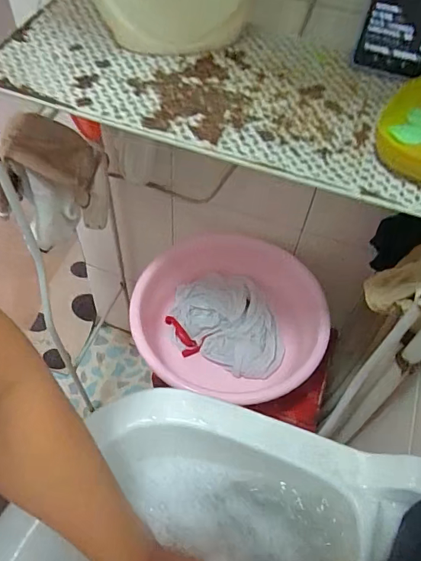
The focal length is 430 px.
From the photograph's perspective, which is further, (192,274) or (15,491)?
(192,274)

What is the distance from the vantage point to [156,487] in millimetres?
382

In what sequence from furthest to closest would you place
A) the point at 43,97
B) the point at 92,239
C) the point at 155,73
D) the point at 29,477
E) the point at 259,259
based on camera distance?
the point at 92,239 > the point at 259,259 > the point at 155,73 > the point at 43,97 > the point at 29,477

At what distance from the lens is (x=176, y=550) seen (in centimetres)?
35.1

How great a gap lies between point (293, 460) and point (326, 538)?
73 millimetres

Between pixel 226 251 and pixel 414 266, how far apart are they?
1.403 ft

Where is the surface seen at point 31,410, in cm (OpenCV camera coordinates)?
(-11.5, 8.4, 26.6)

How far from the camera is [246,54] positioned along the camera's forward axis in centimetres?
59.5

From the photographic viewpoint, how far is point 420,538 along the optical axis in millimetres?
284

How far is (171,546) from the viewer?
1.161ft

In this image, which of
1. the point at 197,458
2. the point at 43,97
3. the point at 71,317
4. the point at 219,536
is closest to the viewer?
the point at 219,536

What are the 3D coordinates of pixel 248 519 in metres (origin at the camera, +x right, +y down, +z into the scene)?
(0.035, 0.223, 0.372)

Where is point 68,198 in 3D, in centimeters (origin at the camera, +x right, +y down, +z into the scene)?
(-21.4, -11.6, 68.4)

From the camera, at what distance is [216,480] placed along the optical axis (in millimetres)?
395

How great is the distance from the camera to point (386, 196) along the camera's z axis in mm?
438

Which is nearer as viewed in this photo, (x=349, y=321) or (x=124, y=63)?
(x=124, y=63)

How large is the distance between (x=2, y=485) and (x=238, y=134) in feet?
1.27

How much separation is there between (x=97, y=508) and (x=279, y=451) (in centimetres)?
17.2

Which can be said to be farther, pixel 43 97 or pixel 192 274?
pixel 192 274

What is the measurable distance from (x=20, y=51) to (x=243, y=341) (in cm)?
56.4

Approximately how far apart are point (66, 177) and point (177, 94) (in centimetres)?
22.1

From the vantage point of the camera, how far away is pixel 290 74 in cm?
56.8

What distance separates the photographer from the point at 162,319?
0.89m
